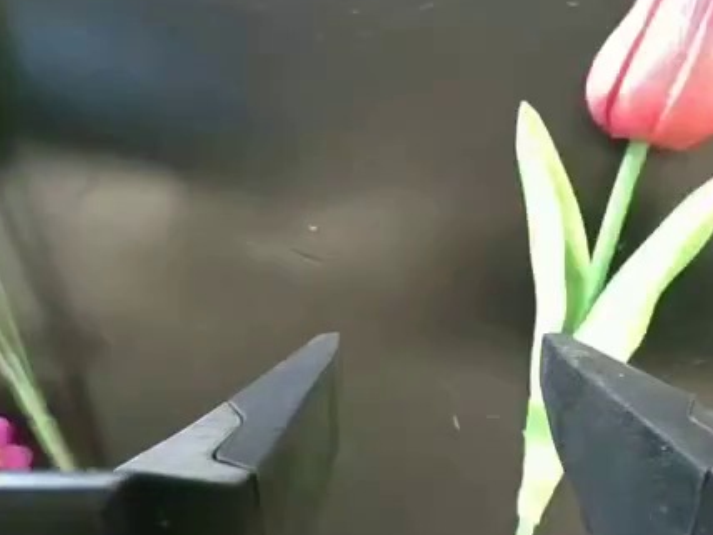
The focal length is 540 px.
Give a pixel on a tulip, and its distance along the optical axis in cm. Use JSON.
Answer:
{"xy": [690, 49], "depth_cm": 11.8}

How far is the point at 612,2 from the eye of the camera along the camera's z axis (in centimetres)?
14.3

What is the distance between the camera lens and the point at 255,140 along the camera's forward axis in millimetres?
191

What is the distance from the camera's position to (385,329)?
181mm

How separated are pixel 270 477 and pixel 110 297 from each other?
0.186 meters

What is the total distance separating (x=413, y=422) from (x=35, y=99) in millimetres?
196

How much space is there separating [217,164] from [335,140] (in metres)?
0.047

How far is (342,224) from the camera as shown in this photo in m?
0.182

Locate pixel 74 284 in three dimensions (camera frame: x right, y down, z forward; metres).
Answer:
(-0.116, 0.007, 0.233)

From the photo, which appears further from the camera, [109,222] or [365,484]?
[109,222]

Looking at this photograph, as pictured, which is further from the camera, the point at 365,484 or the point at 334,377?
the point at 365,484

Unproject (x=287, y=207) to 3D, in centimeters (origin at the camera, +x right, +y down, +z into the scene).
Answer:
(-2.3, -2.1, 18.9)

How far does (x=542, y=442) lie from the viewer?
160mm

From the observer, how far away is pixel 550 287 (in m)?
0.144

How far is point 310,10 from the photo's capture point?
0.177 m

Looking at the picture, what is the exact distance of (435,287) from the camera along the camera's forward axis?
173 millimetres

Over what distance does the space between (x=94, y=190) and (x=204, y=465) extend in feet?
0.628

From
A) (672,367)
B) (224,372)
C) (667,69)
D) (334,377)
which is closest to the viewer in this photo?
(334,377)
